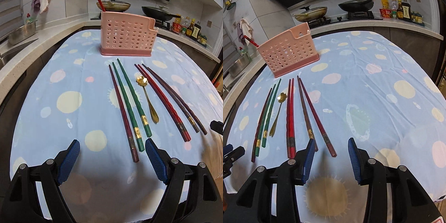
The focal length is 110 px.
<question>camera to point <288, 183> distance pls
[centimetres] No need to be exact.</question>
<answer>5 cm</answer>
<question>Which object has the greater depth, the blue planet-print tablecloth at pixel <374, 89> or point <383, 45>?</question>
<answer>Point <383, 45></answer>
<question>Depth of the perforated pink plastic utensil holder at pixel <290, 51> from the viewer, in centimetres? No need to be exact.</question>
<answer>28 cm</answer>
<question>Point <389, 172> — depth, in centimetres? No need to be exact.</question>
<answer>7 cm</answer>
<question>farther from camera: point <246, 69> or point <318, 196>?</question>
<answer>Point <246, 69></answer>
